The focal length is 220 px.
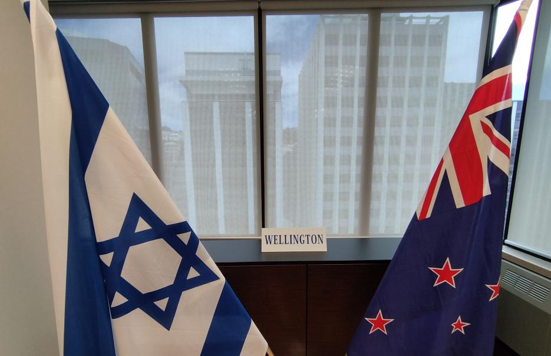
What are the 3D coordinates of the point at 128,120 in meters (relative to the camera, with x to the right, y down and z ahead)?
(-1.14, -0.45, 1.71)

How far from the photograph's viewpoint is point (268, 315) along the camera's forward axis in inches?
45.6

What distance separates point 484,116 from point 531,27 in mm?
1149

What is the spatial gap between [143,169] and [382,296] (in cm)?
101

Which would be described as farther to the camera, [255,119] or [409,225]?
[255,119]

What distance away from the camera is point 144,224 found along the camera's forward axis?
657mm

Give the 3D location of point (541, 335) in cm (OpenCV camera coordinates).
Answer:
(117, 69, 96)

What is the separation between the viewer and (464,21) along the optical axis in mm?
1615

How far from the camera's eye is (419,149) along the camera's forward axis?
1756 mm

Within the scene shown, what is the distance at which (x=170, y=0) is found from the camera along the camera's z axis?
154 cm

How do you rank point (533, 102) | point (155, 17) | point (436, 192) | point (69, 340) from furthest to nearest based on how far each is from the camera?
point (155, 17), point (533, 102), point (436, 192), point (69, 340)

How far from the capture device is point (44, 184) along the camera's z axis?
0.56 metres

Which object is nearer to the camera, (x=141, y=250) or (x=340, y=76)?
(x=141, y=250)

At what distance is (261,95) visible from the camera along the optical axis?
1.69m

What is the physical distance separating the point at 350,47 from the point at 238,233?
1.72 m

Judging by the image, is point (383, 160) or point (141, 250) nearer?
point (141, 250)

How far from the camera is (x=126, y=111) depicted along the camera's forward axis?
1.70 m

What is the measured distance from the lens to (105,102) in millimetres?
632

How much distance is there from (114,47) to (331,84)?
1656 mm

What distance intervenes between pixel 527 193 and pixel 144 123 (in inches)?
106

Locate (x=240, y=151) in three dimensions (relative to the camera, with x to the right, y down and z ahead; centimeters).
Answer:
(-29, -22, 178)

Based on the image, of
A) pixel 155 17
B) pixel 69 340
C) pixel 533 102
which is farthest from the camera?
pixel 155 17

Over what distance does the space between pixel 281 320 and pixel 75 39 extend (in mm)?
2367
